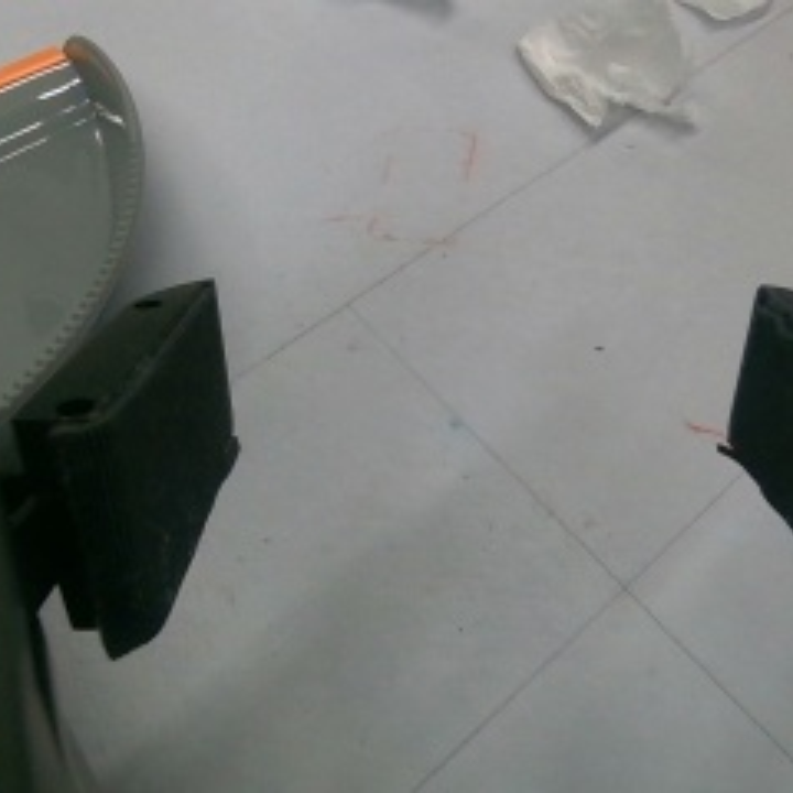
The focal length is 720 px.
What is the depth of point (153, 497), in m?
0.082
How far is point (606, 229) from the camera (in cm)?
19.1
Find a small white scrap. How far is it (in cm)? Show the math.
Position in the image: (603, 57)
Edges: (527, 65), (685, 59)
Apparent size = sqrt((685 - 527)^2 + (65 - 59)^2) = 158 px
Real size: about 4.7 cm
Distance from the camera = focal length * real size / apparent size = 720 * 4.7 / 158 = 21.4 cm
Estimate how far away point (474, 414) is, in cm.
16.5
